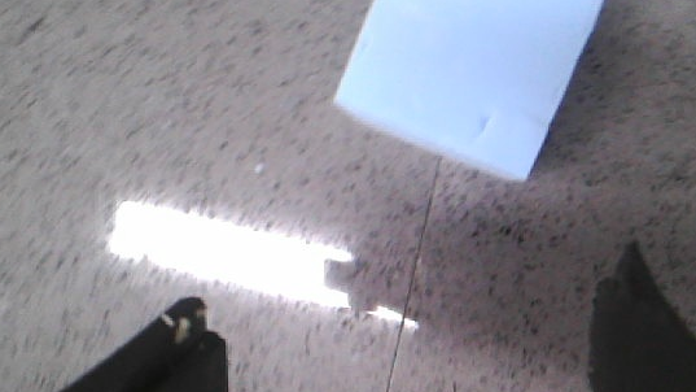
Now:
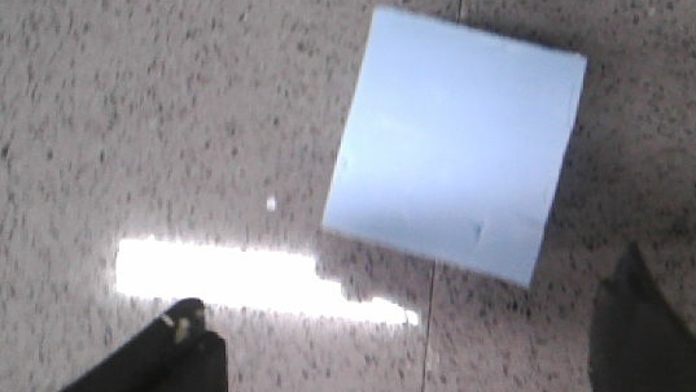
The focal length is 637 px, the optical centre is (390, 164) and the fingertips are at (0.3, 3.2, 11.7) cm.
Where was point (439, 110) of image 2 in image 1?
[463, 2]
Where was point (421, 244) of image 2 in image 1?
[425, 129]
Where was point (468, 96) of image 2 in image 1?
out of view
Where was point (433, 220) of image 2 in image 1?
[441, 106]
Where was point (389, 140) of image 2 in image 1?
[409, 26]
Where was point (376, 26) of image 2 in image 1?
out of view
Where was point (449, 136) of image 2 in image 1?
[468, 28]
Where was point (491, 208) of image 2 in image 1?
[500, 101]
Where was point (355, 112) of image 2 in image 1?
out of view
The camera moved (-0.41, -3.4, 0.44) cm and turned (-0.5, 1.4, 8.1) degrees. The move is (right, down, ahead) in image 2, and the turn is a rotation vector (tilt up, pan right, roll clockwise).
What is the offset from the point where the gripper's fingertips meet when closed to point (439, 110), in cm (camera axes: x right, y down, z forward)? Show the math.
In image 1: (463, 2)
Lens distortion: small
Without the rotation = (463, 2) rotated by (0.5, -1.4, -8.1) degrees = (424, -11)
Disparity in y = -11 − 110 = -121 px
Pixels from centre = -11 − 164 = -175 px
Depth = (focal length × move down − pixels from centre × move ahead) ÷ disparity = (637 × (-3.4) − (-175) × 0.44) ÷ (-121) = (-2165.8 − (-77)) ÷ (-121) = -2088.8 ÷ (-121) = 17.3 cm
Right of the camera = (x − centre x) × depth ÷ focal length = (439 − 390) × 17.3 ÷ 637 = 1.3 cm
Down from the camera = (y − centre y) × depth ÷ focal length = (110 − 164) × 17.3 ÷ 637 = -1.5 cm
From the fingertips = (right, down, depth) − fingertips = (1.3, -1.5, 17.3) − (0.3, 3.2, 11.7) = (1.0, -4.7, 5.6) cm
Between the fingers? no
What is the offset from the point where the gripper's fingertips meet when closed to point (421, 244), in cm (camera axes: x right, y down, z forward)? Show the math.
In image 1: (425, 129)
Lens distortion: small
Without the rotation = (425, 129) rotated by (0.5, -1.4, -8.1) degrees = (404, 120)
Disparity in y = 120 − 244 = -124 px
Pixels from centre = 120 − 164 = -44 px
Depth = (focal length × move down − pixels from centre × move ahead) ÷ disparity = (637 × (-3.4) − (-44) × 0.44) ÷ (-124) = (-2165.8 − (-19.36)) ÷ (-124) = -2146.44 ÷ (-124) = 17.3 cm
Right of the camera = (x − centre x) × depth ÷ focal length = (421 − 390) × 17.3 ÷ 637 = 0.8 cm
Down from the camera = (y − centre y) × depth ÷ focal length = (244 − 164) × 17.3 ÷ 637 = 2.2 cm
From the fingertips = (right, down, depth) − fingertips = (0.8, 2.2, 17.3) − (0.3, 3.2, 11.7) = (0.5, -1.0, 5.6) cm
Between the fingers? no
